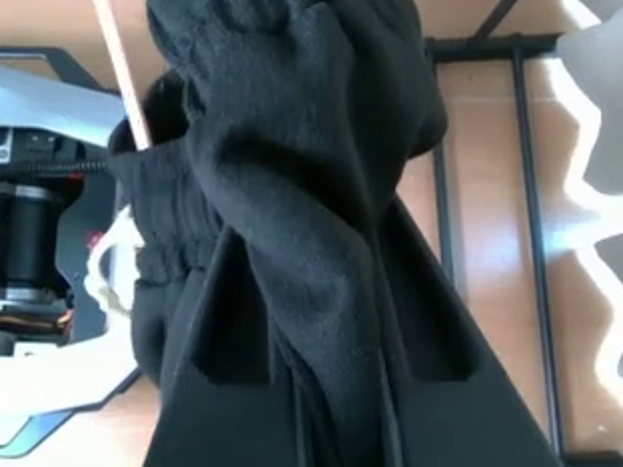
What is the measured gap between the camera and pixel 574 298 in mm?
1181

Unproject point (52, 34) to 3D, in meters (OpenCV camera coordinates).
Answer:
(-0.501, -0.384, 1.190)

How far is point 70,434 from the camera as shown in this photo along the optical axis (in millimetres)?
1140

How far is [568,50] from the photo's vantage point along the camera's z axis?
46.75 inches

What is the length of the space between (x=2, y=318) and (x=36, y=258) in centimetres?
14.5

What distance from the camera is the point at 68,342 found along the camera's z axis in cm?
89.8

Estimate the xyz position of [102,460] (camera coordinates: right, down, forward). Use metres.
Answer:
(-0.375, 0.406, 1.136)

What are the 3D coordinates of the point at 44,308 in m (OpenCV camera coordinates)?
(-0.419, 0.118, 0.981)

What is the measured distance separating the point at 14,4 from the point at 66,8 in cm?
10.4

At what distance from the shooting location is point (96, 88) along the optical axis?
37.37 inches

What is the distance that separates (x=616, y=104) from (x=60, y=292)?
959mm

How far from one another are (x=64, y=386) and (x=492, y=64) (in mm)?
940

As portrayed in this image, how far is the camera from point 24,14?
1.191 metres

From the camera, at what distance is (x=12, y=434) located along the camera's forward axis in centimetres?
89.3

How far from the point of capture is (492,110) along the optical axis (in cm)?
121.8

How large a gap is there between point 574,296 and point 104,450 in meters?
0.883

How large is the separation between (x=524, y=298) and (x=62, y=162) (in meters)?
0.819

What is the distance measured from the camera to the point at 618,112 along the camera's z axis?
3.650 feet
